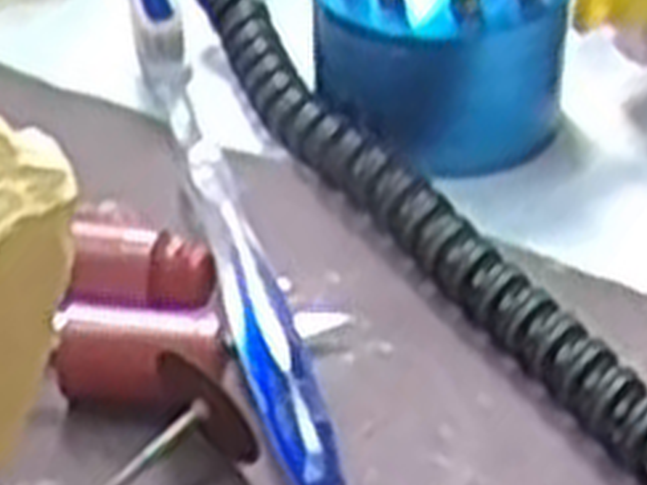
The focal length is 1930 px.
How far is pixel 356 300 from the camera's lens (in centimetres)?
39.3

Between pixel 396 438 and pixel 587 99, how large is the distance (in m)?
0.143

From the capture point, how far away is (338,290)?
396 mm

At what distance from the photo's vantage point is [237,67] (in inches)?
18.47

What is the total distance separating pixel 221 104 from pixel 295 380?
0.422 feet

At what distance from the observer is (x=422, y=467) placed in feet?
1.145

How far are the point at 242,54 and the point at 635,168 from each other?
0.327 feet

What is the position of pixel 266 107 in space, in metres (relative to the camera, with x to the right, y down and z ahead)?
(-0.013, -0.031, 0.450)

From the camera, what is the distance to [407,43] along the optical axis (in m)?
0.423

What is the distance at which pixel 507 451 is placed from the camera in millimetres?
353

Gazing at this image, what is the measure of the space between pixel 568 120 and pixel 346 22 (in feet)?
0.211

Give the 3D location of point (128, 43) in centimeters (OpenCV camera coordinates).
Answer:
(-4.7, -4.8, 47.0)

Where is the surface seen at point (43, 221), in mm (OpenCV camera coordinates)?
(-43, -3, 301)

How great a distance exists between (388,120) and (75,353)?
0.369 feet

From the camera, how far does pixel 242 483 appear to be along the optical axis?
1.133 ft

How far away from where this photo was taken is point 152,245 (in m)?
0.379

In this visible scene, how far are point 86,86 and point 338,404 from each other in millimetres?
137

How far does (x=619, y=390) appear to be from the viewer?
1.152 ft
